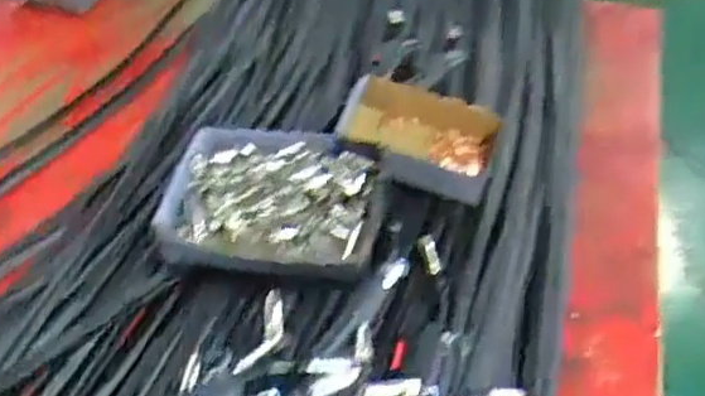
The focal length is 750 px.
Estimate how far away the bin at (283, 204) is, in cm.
89.8
